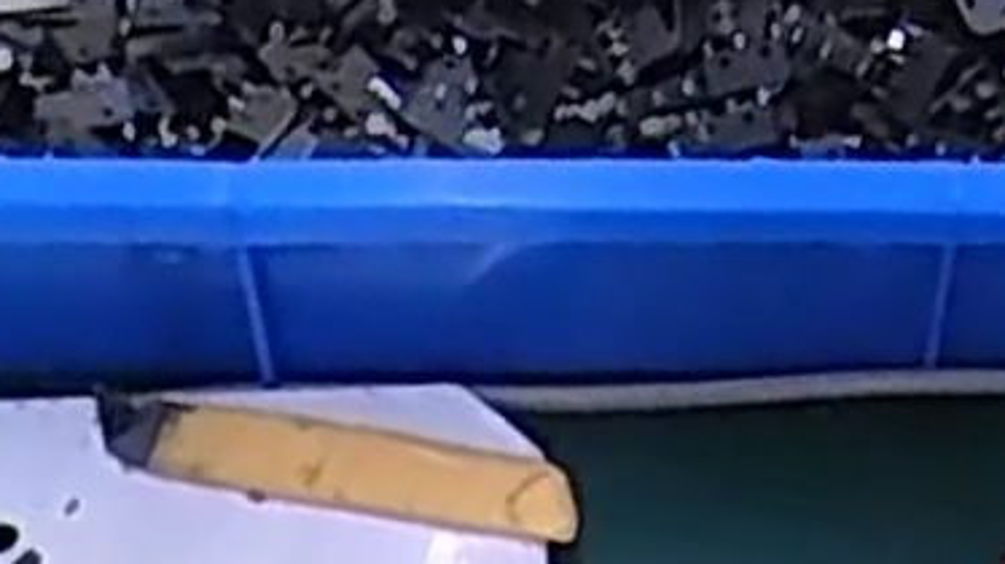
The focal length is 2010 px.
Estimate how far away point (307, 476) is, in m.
0.420
